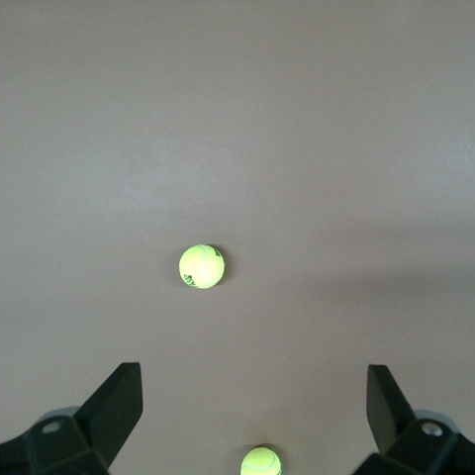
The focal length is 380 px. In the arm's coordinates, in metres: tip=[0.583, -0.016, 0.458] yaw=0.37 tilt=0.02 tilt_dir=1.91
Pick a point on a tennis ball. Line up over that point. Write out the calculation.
Tennis ball: at (201, 266)
Where the gripper would land: (272, 260)
Gap right in the picture ≈ -0.105 m
Gap up in the picture ≈ -0.001 m
Picture right, in the arm's axes = (cos(yaw), sin(yaw)) = (cos(0.37), sin(0.37)) = (0.932, 0.362)
Picture up, in the arm's axes = (-sin(yaw), cos(yaw)) = (-0.362, 0.932)
Move = gap right × picture right + gap up × picture up = -0.105 × (0.932, 0.362) + (-0.001) × (-0.362, 0.932) = (-0.097, -0.039) m
Goal = tip + move = (0.583, -0.016) + (-0.097, -0.039) = (0.486, -0.055) m
Length of the move = √((-0.097)² + (-0.039)²) = 0.105 m
Lined up to begin with (within 0.02 m)? 0.105 ≥ 0.02, so no
